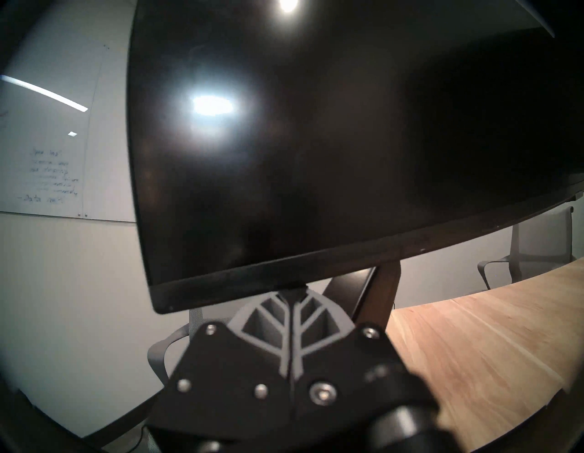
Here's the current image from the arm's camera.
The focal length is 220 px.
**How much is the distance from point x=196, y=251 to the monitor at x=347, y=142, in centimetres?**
Looks like 8.7 centimetres.

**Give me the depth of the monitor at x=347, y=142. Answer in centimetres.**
Close to 10.6 centimetres.

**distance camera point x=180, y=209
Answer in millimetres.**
It's roughly 97 millimetres from the lens.

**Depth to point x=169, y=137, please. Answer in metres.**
Roughly 0.096 metres.

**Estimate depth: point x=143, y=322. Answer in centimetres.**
Depth: 121.4 centimetres.

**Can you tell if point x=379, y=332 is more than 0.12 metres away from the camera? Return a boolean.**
false

